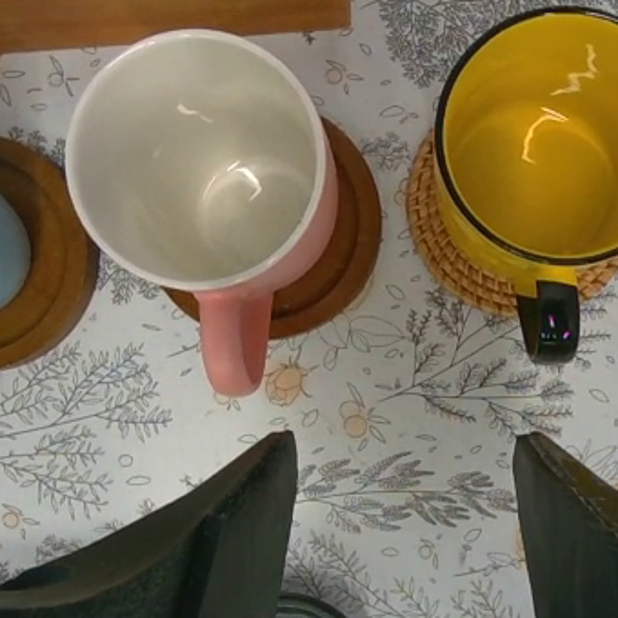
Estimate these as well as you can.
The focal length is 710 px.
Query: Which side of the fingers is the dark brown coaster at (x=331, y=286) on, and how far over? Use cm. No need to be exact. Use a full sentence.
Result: The horizontal offset in the image from the tool tip to the dark brown coaster at (x=331, y=286) is 3 cm to the left.
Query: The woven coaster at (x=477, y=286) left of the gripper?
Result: no
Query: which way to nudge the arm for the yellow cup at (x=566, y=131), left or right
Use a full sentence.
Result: In this image, the yellow cup at (x=566, y=131) sits on the gripper's right.
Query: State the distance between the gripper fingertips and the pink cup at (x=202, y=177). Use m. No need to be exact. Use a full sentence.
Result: The gap between the jaw tips and the pink cup at (x=202, y=177) is about 0.21 m.
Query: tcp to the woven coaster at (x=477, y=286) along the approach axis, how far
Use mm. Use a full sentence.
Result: Along where the gripper points, the separation between its tips and the woven coaster at (x=477, y=286) is 154 mm.
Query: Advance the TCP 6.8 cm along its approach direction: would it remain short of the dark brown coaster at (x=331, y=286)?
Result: yes
